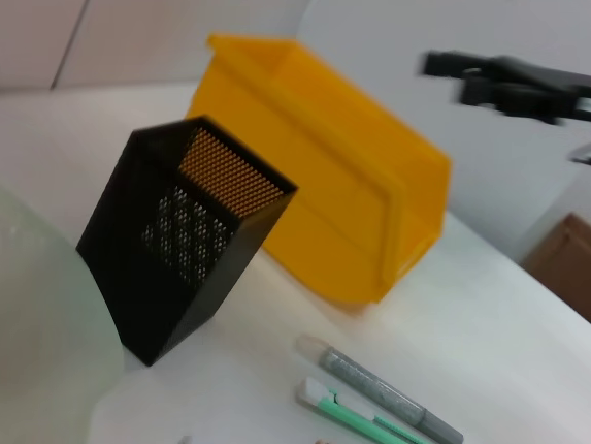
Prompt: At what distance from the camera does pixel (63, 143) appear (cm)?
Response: 47 cm

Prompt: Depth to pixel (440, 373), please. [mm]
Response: 500 mm

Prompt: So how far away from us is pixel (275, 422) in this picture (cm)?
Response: 36 cm

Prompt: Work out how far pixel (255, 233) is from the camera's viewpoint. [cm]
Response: 34 cm

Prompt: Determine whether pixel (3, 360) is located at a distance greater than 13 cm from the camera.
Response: Yes

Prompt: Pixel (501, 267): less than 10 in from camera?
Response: No

